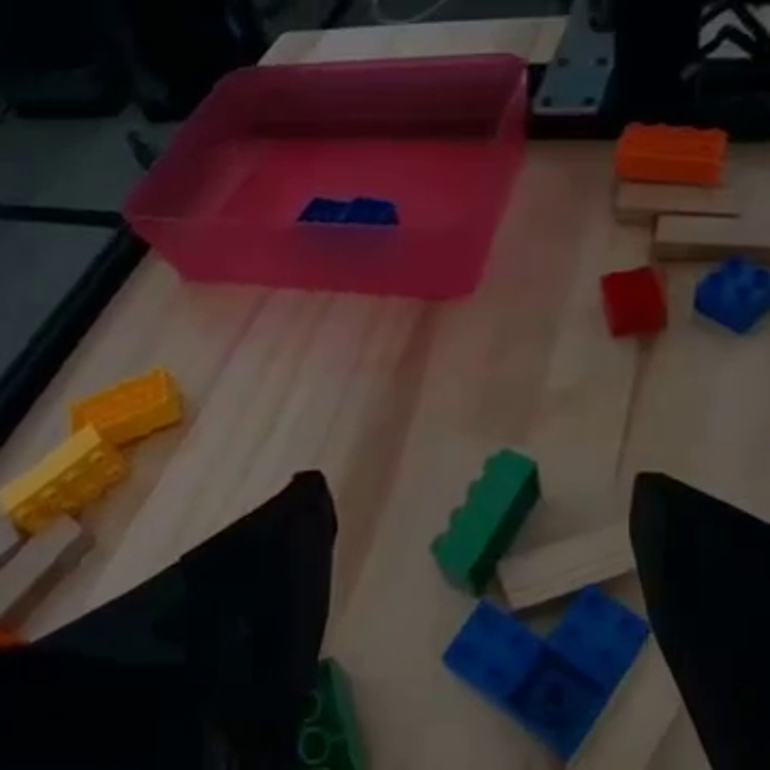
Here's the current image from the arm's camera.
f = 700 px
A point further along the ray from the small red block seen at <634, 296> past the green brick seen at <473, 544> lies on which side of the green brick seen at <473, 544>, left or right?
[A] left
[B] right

A

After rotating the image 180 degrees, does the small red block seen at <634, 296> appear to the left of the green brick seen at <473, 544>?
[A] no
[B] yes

B

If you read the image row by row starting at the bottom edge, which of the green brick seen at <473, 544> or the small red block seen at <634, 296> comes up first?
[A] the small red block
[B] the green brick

B

